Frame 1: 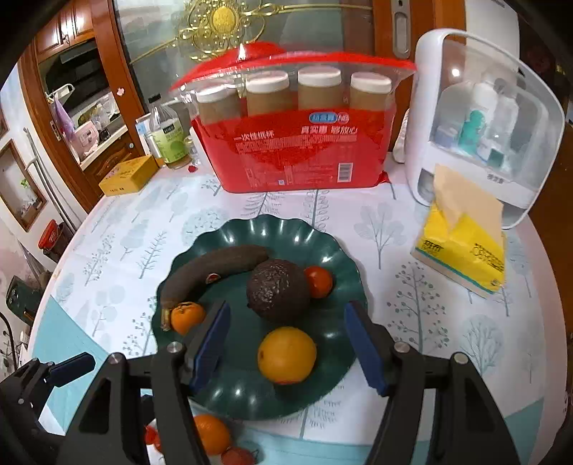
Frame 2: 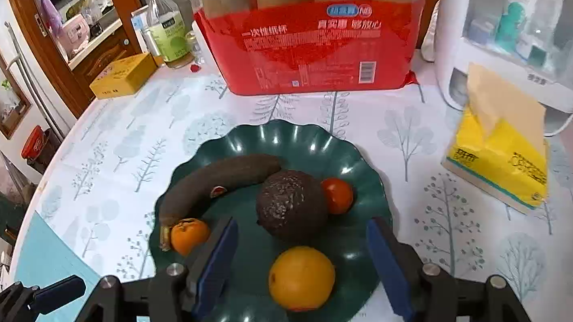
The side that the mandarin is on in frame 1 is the left.
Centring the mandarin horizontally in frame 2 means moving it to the right.
